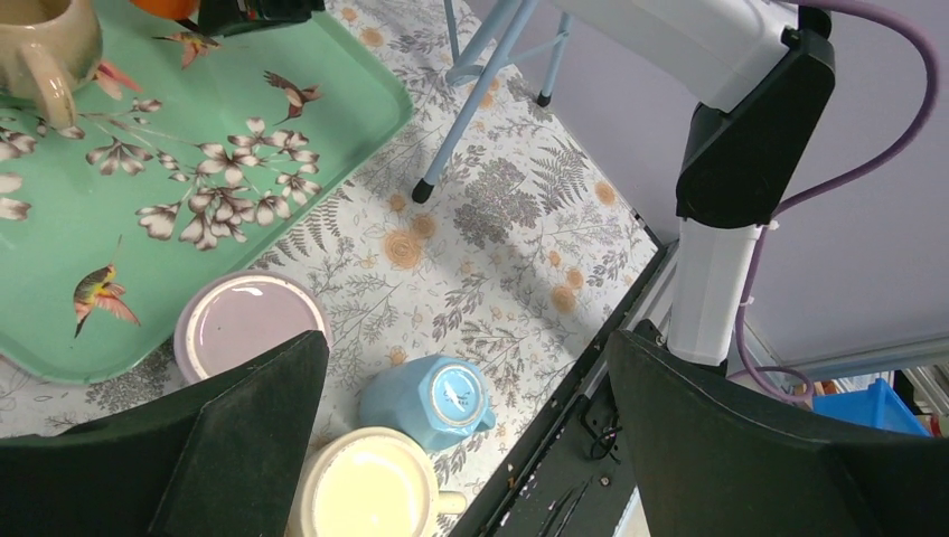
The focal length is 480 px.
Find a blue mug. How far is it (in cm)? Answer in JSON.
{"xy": [426, 399], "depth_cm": 35.7}
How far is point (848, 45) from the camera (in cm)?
55.2
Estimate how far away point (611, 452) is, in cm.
55.9
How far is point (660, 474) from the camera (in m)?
0.108
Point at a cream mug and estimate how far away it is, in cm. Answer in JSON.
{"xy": [50, 33], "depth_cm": 33.2}
